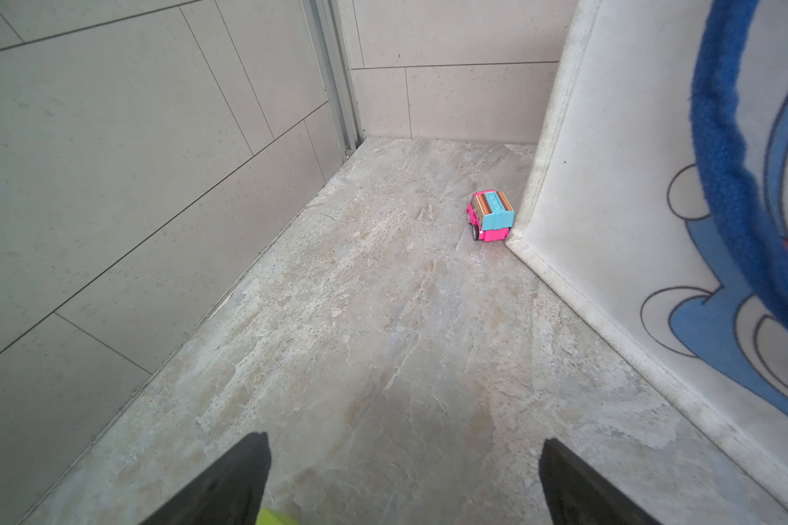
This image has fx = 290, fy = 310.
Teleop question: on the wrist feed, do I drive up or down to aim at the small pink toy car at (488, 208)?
up
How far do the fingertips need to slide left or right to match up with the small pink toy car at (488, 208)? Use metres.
0.061 m right
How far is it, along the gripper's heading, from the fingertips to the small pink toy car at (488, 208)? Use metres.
around 0.165 m
